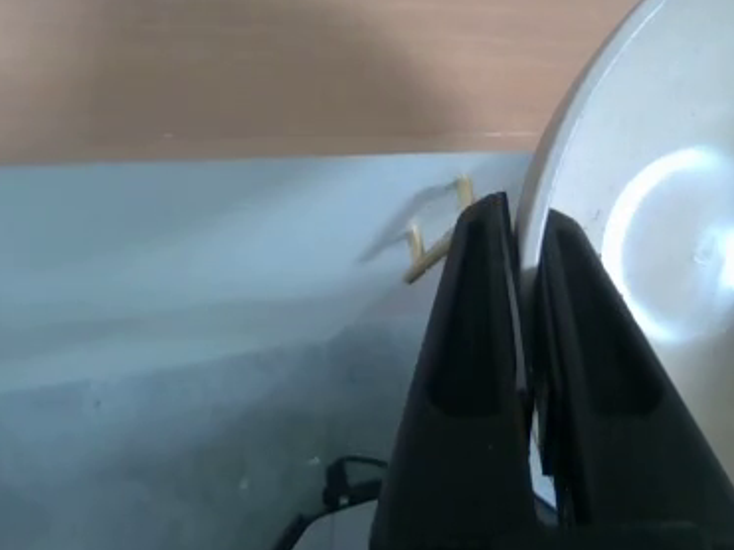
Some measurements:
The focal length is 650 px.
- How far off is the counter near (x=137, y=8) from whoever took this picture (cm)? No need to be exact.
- About 23 cm.
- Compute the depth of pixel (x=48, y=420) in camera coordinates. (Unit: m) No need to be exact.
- About 0.89 m.
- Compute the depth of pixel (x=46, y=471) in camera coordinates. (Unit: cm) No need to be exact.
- About 88 cm.
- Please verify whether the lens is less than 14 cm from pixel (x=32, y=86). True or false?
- False.
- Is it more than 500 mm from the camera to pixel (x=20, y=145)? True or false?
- False.
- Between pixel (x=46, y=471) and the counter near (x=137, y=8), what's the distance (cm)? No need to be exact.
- About 81 cm.
